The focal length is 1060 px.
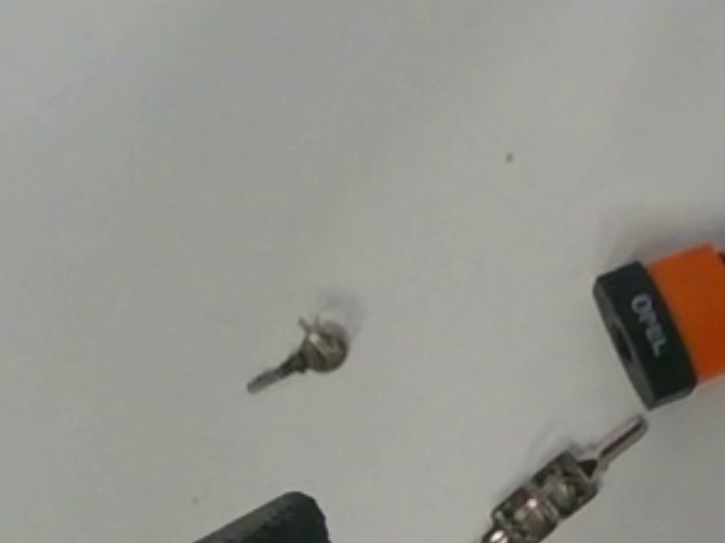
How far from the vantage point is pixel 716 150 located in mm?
365

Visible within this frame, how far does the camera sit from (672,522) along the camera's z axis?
32.5 cm

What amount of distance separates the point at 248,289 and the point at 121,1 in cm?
12.0

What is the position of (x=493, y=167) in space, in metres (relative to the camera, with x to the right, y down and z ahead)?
(0.046, -0.037, 0.377)

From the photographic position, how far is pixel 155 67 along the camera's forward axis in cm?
41.0

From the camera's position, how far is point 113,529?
0.357 m

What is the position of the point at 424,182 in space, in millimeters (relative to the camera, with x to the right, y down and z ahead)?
(23, -31, 379)

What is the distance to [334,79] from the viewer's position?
15.65 inches

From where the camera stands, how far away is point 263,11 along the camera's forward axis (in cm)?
41.1

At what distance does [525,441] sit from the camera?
1.124 feet

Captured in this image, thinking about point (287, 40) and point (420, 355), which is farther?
point (287, 40)

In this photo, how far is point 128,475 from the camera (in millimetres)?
362

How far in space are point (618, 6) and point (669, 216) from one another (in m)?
0.085

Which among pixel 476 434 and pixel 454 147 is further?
pixel 454 147

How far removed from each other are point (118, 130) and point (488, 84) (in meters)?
0.128

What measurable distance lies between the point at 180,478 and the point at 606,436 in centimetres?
13.7

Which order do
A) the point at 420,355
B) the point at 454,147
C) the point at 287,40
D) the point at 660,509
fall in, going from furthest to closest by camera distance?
the point at 287,40 > the point at 454,147 > the point at 420,355 > the point at 660,509

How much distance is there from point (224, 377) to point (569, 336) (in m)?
0.114

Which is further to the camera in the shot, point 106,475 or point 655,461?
point 106,475

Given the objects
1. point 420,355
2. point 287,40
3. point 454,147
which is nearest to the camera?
point 420,355

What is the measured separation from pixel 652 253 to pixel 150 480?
7.12 inches

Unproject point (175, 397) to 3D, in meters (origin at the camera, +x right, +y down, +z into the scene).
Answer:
(-0.059, 0.042, 0.368)

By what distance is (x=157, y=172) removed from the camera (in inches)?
15.61
